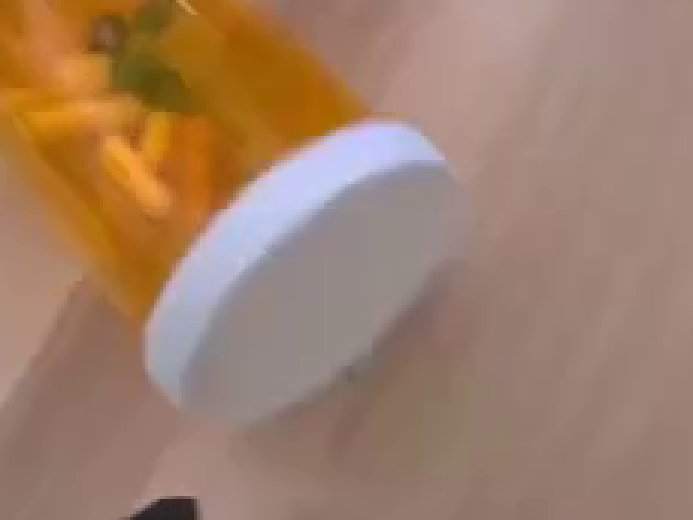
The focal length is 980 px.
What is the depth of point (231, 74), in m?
0.120
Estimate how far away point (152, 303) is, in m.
0.113
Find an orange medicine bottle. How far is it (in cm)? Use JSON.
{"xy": [255, 204], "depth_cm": 10.5}
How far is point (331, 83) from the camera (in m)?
0.124
